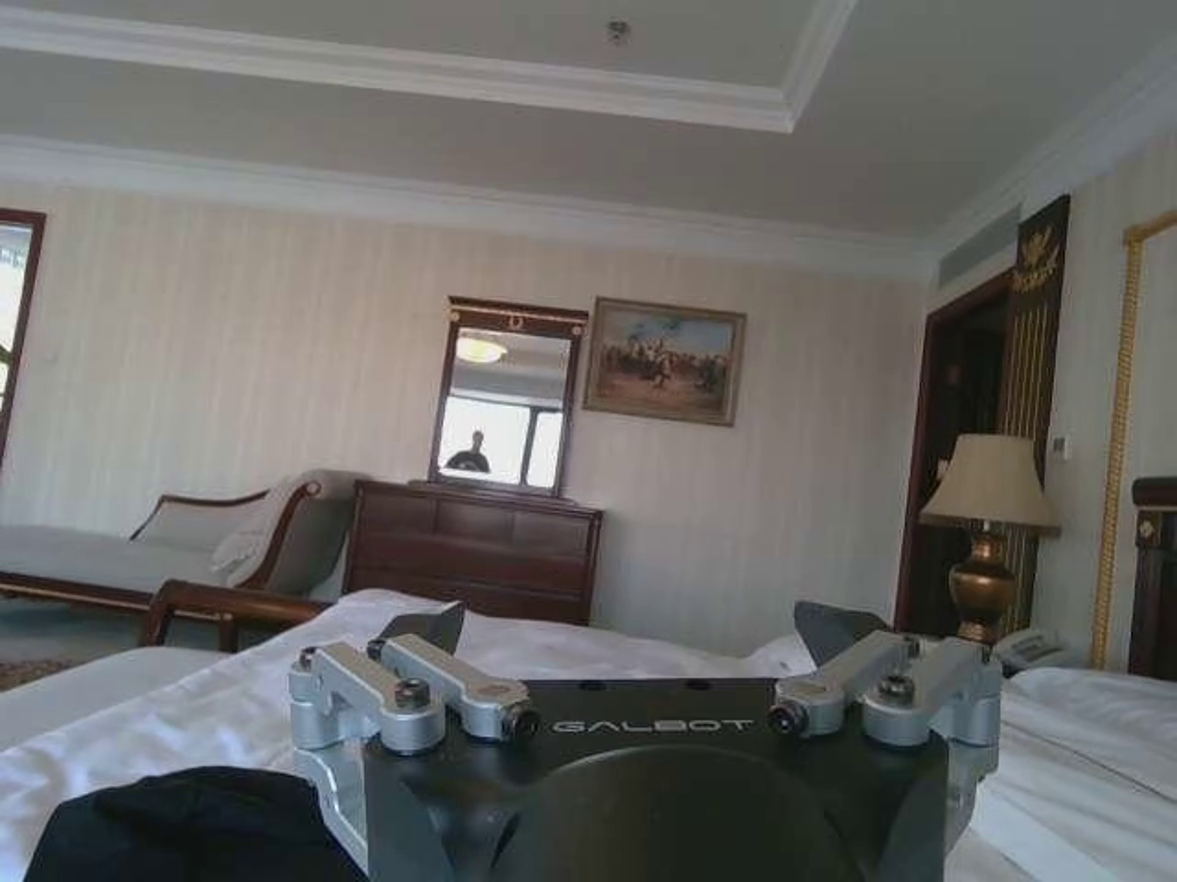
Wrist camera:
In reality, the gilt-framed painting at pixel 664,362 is 0.76 m wide.
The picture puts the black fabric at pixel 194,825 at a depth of 0.47 m.
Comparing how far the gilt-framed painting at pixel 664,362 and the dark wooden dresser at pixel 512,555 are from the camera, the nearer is the dark wooden dresser.
